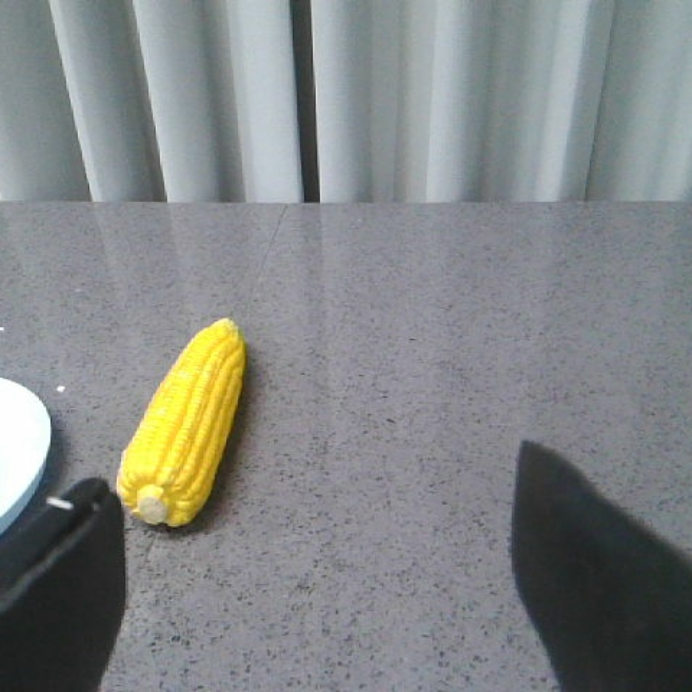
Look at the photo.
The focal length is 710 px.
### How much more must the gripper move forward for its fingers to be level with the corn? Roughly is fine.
about 22 cm

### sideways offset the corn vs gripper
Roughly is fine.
left 8 cm

